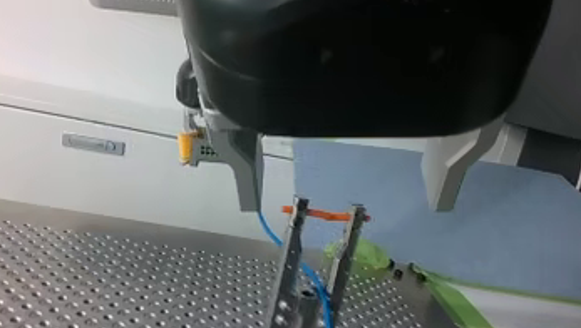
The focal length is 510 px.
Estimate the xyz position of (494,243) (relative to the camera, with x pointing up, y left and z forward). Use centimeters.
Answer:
(-13.2, -33.8, 83.2)

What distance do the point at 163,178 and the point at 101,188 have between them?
4.93 inches

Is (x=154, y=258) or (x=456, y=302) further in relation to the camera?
(x=456, y=302)

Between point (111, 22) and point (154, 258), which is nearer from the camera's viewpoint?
point (154, 258)

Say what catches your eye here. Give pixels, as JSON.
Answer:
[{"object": "clip post", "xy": [318, 273]}, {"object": "cable", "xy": [322, 298]}]

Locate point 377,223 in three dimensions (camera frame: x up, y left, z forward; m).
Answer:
(-0.098, -0.143, 0.829)

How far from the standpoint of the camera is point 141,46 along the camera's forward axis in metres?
1.24

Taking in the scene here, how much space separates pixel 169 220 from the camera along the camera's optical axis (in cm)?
108.2

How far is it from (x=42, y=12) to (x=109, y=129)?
0.39 metres

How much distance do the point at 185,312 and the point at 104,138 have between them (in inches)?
27.22

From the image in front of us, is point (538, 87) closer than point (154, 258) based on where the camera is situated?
No

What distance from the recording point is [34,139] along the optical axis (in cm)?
102.2

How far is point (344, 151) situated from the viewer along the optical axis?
106.1 centimetres

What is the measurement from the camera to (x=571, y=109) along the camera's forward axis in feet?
3.56

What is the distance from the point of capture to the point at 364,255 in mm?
624

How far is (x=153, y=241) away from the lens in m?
0.56

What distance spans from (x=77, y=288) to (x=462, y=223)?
2.156ft

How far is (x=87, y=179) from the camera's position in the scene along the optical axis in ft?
3.44
